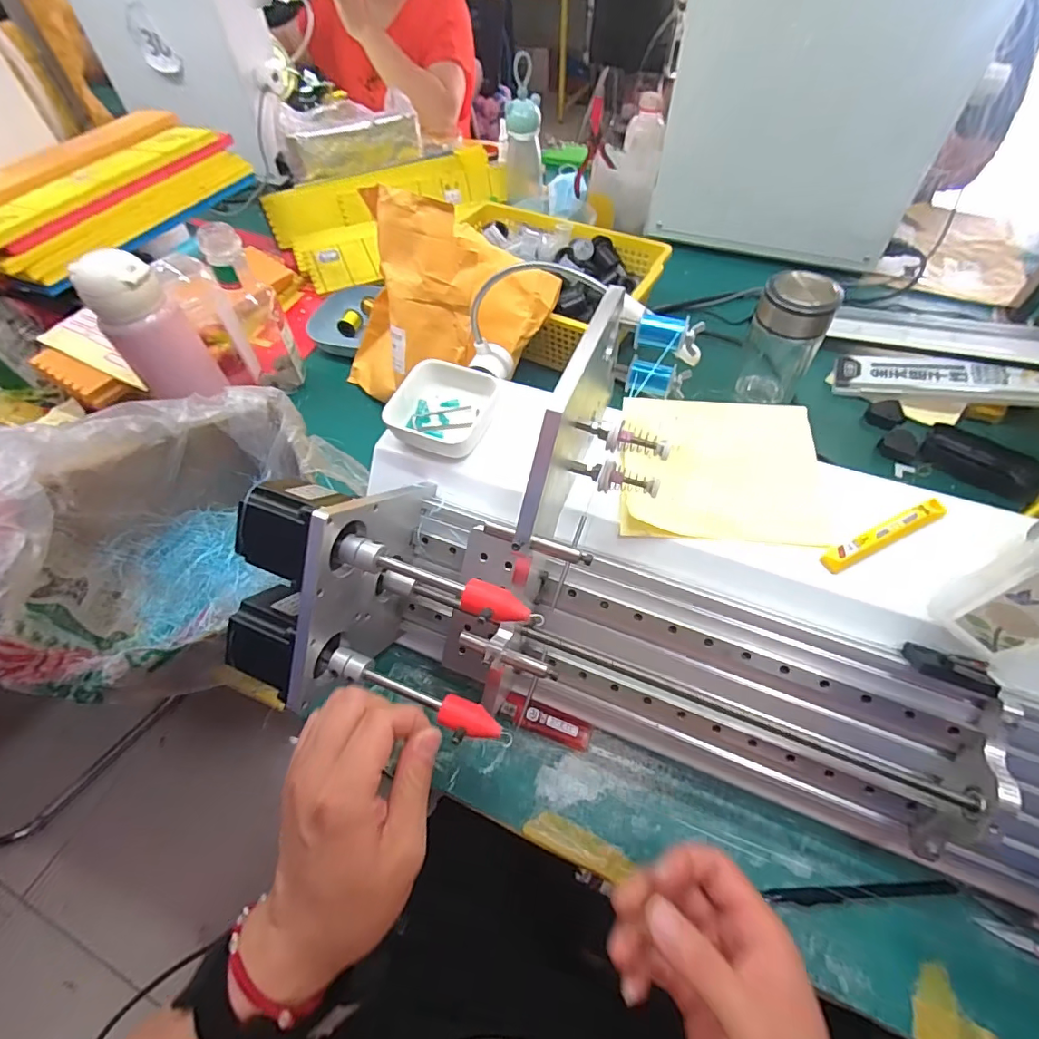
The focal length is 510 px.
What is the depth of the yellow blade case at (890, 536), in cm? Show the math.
Edges: (822, 566), (943, 504)
True size ≈ 9.6 cm
Size in pixels = sqrt((943 - 822)^2 + (566 - 504)^2) = 136 px
Distance = focal length * true size / size in pixels = 510 * 9.6 / 136 = 36.0 cm
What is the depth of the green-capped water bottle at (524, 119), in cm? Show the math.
Edges: (521, 51), (526, 205)
True size ≈ 25.9 cm
Size in pixels = sqrt((526 - 521)^2 + (205 - 51)^2) = 154 px
Distance = focal length * true size / size in pixels = 510 * 25.9 / 154 = 85.8 cm
